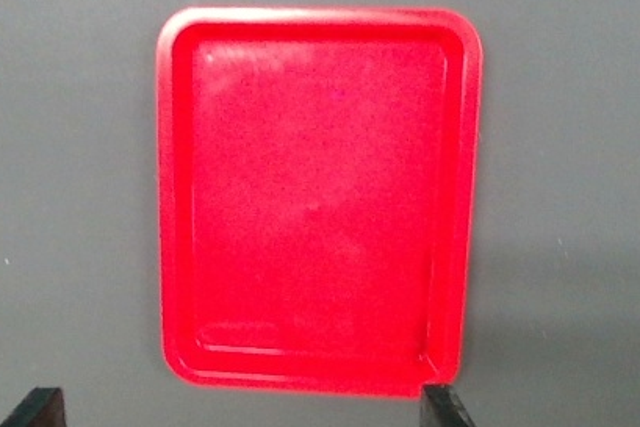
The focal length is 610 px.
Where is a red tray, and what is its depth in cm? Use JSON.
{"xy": [318, 127], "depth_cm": 52.7}
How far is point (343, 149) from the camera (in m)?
0.53
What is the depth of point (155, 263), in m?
0.56
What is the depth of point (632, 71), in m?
0.50
